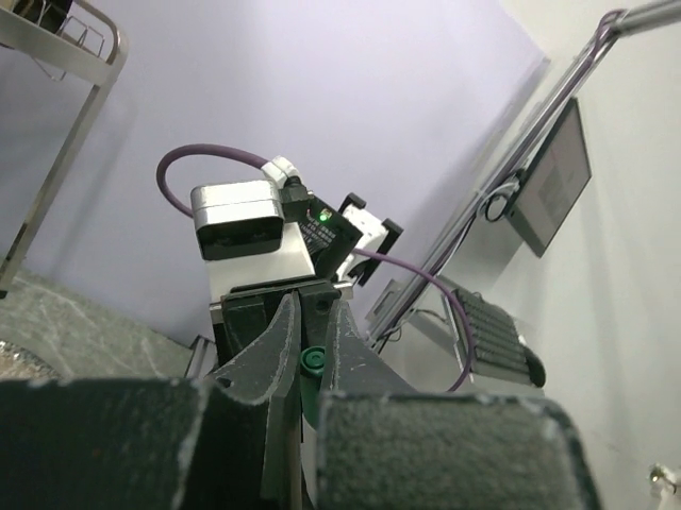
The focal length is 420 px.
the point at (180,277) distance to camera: 79 cm
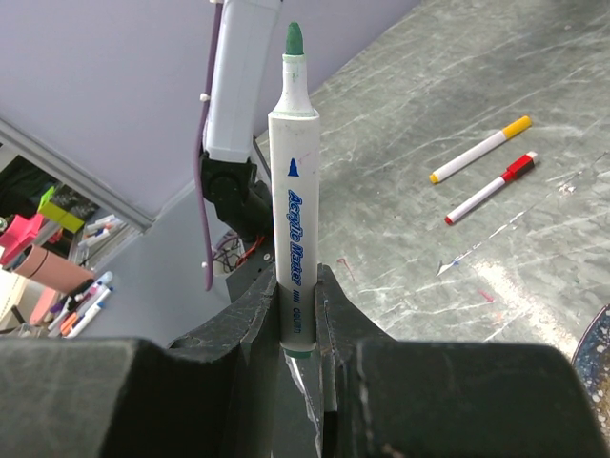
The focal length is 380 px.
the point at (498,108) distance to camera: 45 cm
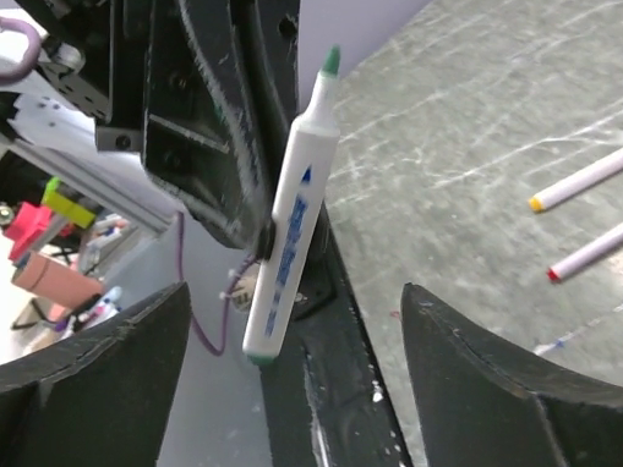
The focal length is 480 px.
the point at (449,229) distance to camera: 43 cm
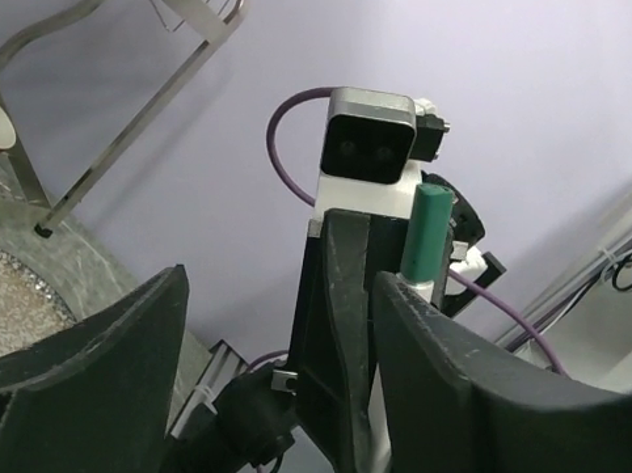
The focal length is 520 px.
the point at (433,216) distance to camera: 16 cm
